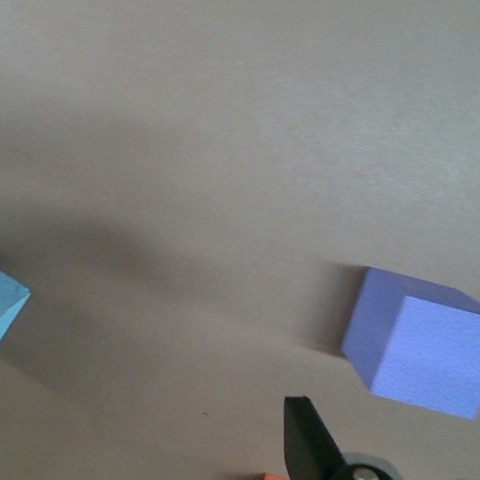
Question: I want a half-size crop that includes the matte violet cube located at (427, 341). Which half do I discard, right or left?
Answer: left

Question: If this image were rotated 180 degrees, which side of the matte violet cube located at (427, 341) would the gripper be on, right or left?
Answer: right

